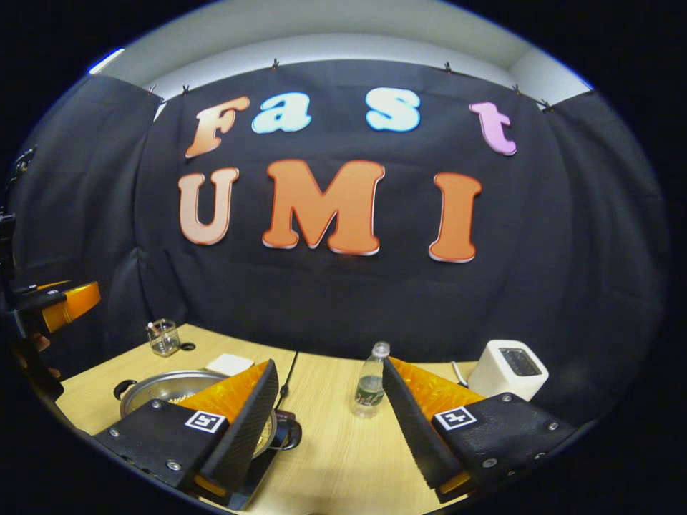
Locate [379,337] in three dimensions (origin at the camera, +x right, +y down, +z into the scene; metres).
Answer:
(0.112, 0.265, 0.661)

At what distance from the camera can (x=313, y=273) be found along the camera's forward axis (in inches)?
25.77

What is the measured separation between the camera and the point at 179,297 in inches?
27.70

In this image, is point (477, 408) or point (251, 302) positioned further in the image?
point (251, 302)

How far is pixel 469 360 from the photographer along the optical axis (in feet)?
2.14

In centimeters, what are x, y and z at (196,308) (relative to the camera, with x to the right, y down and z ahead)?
(-52.9, 19.9, 71.4)

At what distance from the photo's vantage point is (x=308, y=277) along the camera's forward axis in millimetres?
657

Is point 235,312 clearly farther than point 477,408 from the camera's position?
Yes

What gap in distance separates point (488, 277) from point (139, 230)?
121.6cm

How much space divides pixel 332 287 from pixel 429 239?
1.009 feet

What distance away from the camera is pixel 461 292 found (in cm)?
62.7

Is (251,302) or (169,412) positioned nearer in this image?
(169,412)

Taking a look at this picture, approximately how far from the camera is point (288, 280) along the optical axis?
665 millimetres

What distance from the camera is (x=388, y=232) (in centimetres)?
62.3

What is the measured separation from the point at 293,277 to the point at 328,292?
11.1 cm

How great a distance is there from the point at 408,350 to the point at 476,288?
0.30 m

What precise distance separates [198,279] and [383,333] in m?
0.65

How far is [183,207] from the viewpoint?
69.3 centimetres

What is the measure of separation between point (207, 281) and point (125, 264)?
36.9 centimetres

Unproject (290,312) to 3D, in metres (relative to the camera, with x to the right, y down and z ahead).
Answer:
(-0.156, 0.184, 0.676)

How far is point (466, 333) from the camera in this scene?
2.102 ft
